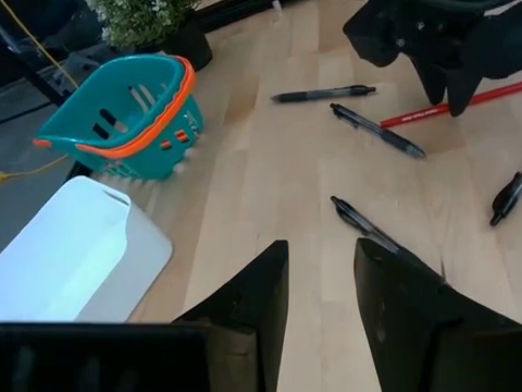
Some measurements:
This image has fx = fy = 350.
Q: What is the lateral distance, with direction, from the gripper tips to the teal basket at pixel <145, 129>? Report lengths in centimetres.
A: left 17.2 cm
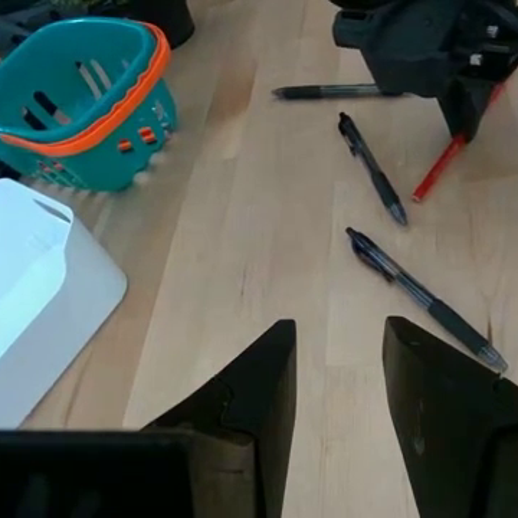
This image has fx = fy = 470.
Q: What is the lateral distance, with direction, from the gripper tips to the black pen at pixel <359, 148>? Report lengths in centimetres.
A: right 4.7 cm
